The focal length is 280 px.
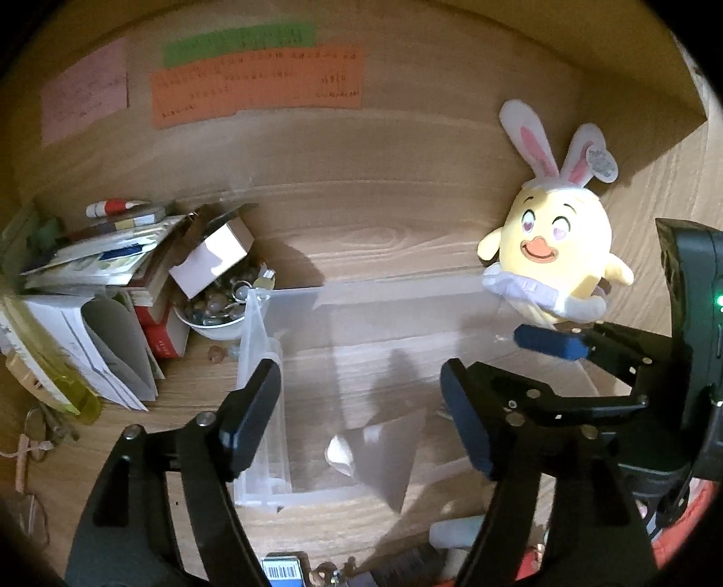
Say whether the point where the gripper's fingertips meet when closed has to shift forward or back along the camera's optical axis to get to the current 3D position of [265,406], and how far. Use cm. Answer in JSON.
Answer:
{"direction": "back", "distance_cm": 4.1}

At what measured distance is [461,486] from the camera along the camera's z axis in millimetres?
170

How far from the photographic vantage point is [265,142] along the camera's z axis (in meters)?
0.23

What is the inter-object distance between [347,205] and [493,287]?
18.1 centimetres

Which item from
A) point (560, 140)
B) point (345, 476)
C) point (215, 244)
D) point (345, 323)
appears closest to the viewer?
point (345, 476)

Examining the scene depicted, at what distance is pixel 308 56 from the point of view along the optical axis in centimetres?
18.3

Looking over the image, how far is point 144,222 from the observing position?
0.627 ft

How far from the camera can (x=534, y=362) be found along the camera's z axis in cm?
23.6

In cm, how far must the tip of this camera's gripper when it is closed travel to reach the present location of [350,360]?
13.7

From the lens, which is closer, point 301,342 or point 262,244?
point 301,342

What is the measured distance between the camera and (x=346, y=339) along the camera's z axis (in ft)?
0.89

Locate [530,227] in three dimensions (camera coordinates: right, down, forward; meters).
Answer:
(0.195, -0.075, 0.271)

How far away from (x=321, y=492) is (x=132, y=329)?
0.657ft

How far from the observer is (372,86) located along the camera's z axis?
0.710 ft

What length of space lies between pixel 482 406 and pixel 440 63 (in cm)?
30.7

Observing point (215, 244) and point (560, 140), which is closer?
point (215, 244)

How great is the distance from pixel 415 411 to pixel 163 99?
375mm

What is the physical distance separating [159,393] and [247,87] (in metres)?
0.30

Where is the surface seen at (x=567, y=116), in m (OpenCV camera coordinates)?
(0.297, -0.253, 0.254)

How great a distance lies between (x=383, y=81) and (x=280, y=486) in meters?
0.36

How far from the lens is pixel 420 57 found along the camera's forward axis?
0.20 m

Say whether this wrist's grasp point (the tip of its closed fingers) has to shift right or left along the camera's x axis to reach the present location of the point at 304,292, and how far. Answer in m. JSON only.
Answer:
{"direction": "left", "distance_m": 0.046}

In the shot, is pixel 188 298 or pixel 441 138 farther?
pixel 441 138

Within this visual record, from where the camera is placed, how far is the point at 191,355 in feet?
0.82

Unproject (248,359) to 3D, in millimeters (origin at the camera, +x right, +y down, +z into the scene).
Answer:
(-73, 43, 166)

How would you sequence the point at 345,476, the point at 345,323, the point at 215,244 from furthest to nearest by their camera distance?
the point at 345,323 > the point at 215,244 > the point at 345,476

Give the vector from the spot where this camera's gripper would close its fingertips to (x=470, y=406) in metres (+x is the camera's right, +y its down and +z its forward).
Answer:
(0.036, 0.003, -0.050)
